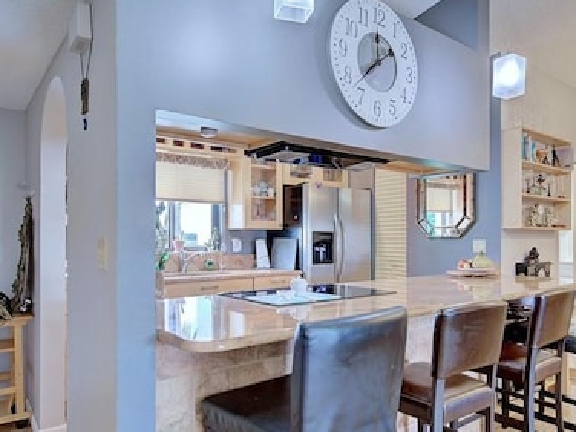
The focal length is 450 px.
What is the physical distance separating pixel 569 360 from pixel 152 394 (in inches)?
156

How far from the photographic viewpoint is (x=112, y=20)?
5.37 ft

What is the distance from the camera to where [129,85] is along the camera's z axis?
1.59 metres

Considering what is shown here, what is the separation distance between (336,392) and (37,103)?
2.77 m

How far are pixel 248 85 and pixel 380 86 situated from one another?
0.83 meters

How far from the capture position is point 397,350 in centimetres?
139

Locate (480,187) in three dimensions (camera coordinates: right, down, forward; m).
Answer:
(1.49, -0.21, 3.42)

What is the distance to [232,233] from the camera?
4622 mm

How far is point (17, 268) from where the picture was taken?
3455 mm

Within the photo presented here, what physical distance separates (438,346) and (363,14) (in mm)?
1690

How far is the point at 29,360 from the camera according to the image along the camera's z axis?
10.6 ft

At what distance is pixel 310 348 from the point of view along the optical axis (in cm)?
121

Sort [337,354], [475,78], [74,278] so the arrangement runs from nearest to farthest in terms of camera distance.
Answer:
[337,354], [74,278], [475,78]

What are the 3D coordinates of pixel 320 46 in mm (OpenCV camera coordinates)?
(161, -790, 2168)

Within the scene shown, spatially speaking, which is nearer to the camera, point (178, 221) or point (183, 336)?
point (183, 336)

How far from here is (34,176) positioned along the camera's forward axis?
123 inches

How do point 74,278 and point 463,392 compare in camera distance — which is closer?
point 463,392

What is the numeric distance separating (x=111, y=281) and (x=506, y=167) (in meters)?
3.09

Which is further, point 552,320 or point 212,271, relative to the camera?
point 212,271

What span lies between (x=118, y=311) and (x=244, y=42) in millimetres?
1150

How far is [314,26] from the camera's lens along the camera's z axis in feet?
7.09

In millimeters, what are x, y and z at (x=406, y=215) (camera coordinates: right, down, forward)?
(1167, -1, 4363)

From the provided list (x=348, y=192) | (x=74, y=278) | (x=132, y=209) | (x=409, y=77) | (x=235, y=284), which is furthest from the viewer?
(x=348, y=192)
